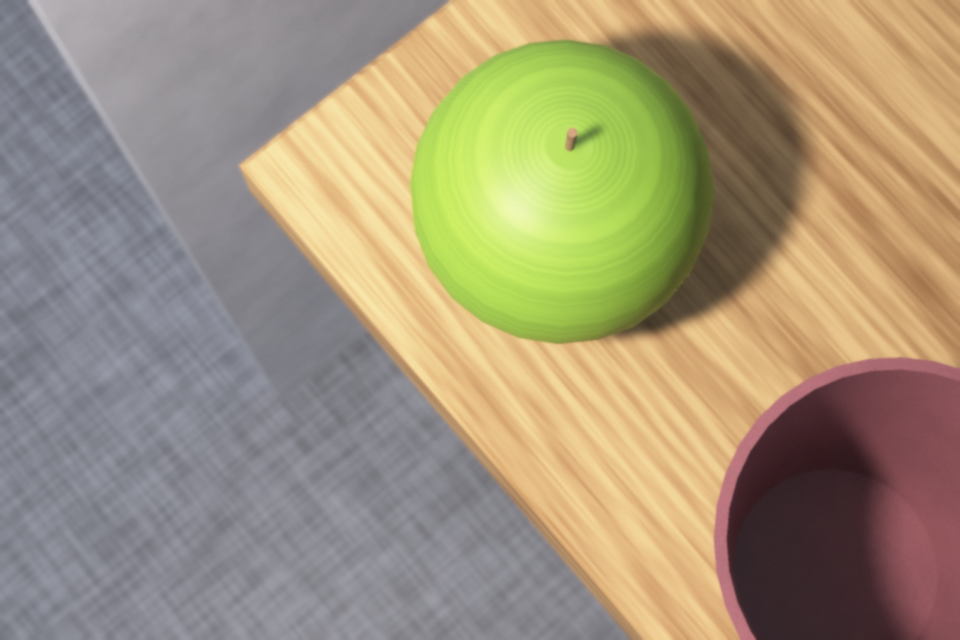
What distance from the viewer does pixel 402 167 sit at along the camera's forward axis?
0.477 meters

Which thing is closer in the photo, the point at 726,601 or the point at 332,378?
the point at 726,601

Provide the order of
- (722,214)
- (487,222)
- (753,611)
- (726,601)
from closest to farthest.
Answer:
(726,601)
(487,222)
(753,611)
(722,214)

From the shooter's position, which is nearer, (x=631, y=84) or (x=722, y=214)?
(x=631, y=84)

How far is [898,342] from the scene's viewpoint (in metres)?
0.466

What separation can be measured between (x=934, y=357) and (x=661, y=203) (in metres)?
0.112

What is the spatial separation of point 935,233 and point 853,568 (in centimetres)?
10.2

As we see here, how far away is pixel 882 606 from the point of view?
44.5 centimetres

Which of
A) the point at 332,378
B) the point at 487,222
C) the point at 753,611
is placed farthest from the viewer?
the point at 332,378

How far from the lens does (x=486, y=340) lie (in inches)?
18.32

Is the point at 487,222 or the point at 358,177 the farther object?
the point at 358,177

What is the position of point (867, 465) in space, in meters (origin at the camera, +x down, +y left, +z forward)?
(0.040, -0.107, 0.446)

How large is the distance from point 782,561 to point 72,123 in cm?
101.7

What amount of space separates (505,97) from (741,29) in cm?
11.3

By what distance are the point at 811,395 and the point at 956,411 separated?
0.040 metres

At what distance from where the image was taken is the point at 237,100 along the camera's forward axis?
744 mm

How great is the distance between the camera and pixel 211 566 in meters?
1.260

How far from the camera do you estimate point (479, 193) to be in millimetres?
403

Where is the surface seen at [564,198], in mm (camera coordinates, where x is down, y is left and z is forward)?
(-30, -21, 398)

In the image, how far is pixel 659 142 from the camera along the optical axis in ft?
1.332

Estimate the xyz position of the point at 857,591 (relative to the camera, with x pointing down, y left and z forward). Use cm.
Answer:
(7.5, -10.4, 44.6)

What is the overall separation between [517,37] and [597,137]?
0.097 m

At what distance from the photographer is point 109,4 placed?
59.1cm
